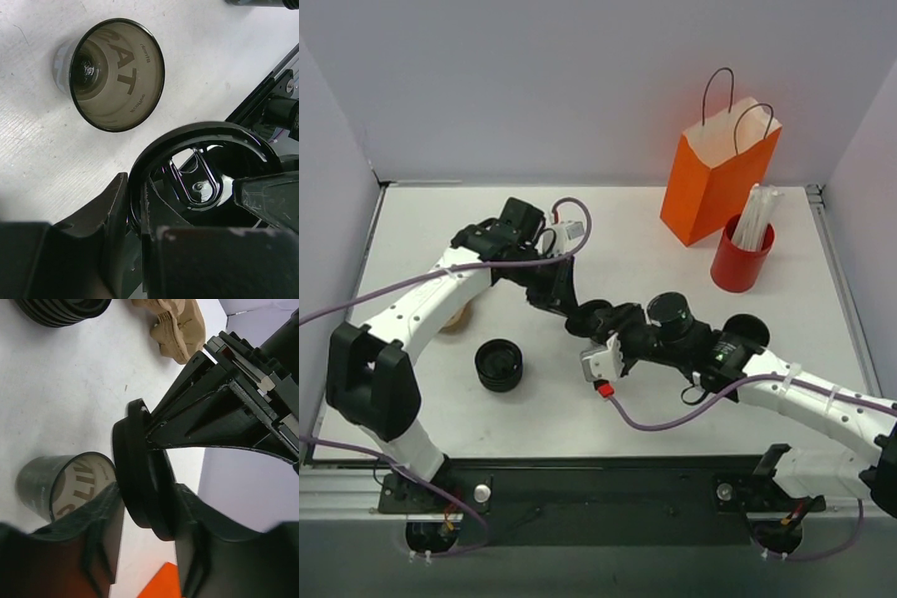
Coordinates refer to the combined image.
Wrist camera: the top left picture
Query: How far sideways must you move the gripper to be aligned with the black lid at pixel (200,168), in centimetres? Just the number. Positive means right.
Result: 4.0
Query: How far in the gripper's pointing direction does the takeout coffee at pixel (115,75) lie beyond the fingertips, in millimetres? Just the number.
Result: 154
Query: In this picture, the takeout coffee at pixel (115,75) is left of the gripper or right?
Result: left
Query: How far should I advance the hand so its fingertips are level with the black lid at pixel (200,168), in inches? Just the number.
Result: 0.3
